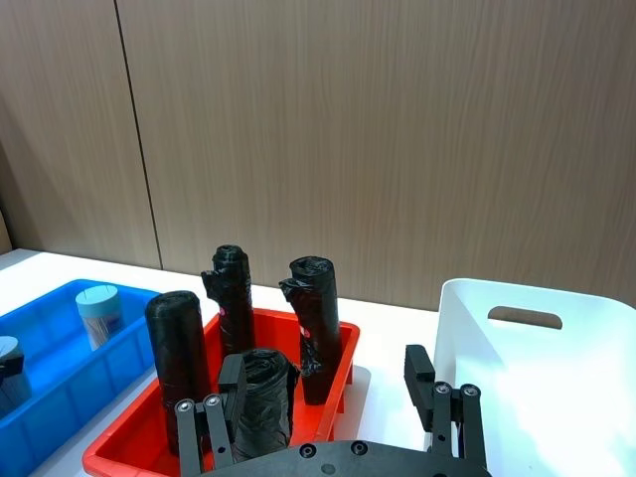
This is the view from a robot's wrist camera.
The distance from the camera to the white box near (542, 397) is 17.1 in.
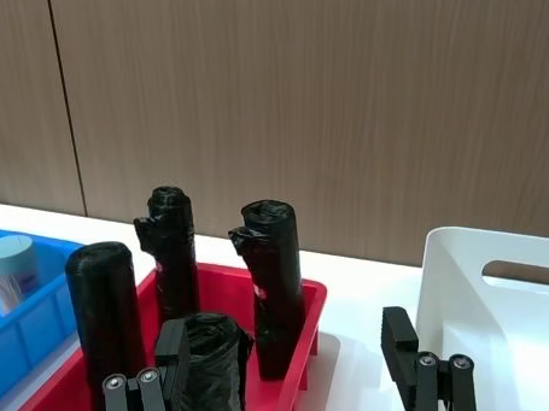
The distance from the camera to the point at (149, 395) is 5.3 in.
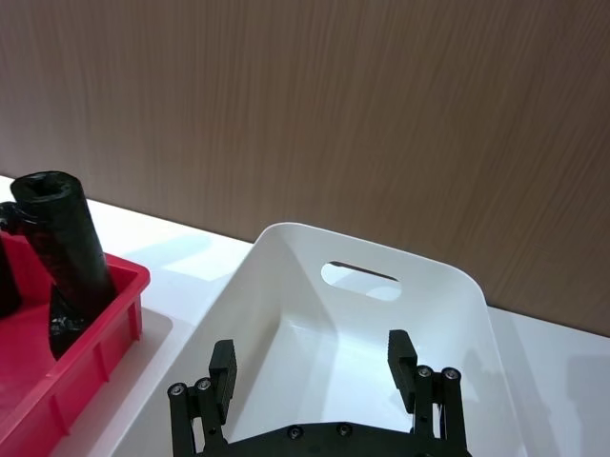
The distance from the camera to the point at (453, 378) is 5.4 in.
